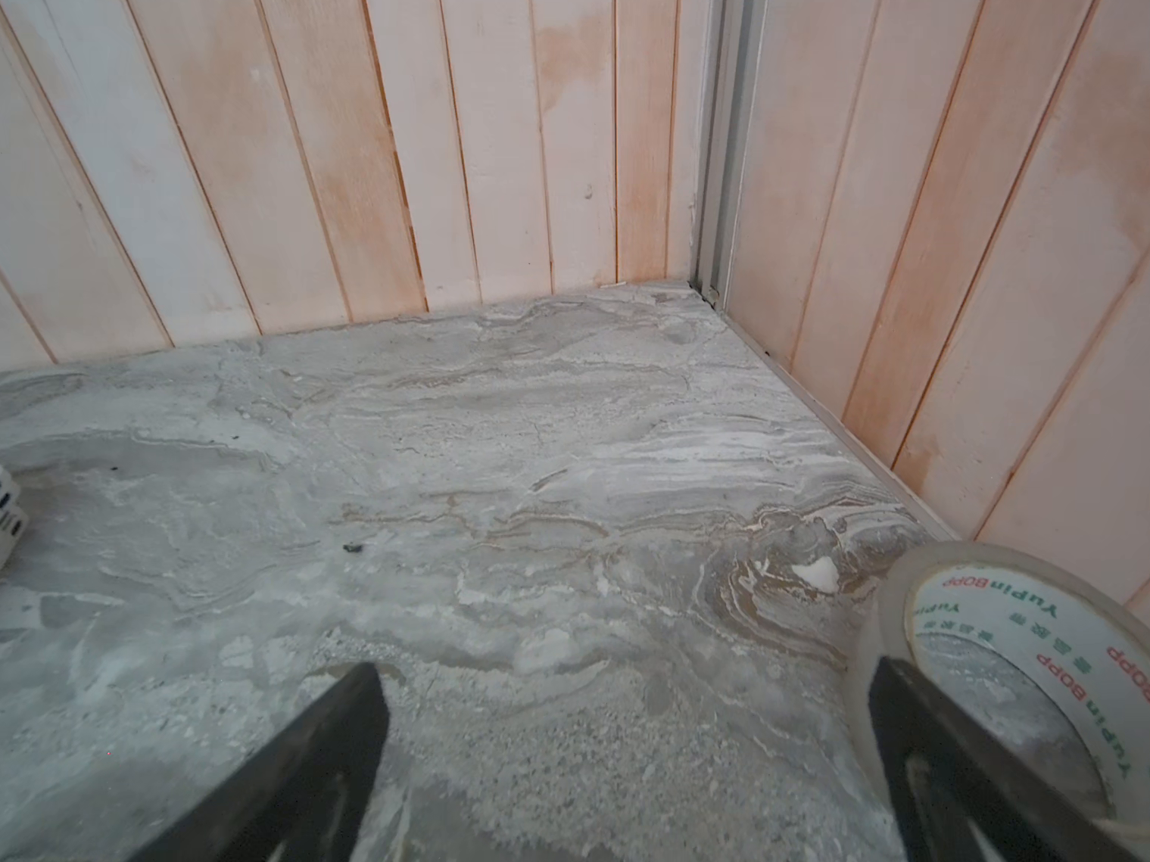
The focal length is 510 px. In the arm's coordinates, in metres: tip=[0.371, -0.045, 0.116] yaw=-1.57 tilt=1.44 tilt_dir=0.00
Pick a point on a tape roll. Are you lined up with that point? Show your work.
Tape roll: at (975, 592)
Spot straight below the gripper: below the image
Gap right in the image ≈ 0.138 m
Gap up in the image ≈ 0.083 m
Image right, in the arm's axes = (cos(yaw), sin(yaw)) = (cos(-1.57), sin(-1.57)) = (0.001, -1.000)
Image up, in the arm's axes = (-sin(yaw), cos(yaw)) = (1.000, 0.001)
Move = gap right × image right + gap up × image up = 0.138 × (0.001, -1.000) + 0.083 × (1.000, 0.001) = (0.083, -0.138) m
Target = tip + move = (0.371, -0.045) + (0.083, -0.138) = (0.454, -0.183) m
Distance to move = √(0.083² + (-0.138)²) = 0.161 m
Lined up (within 0.02 m)? 0.161 ≥ 0.02, so no
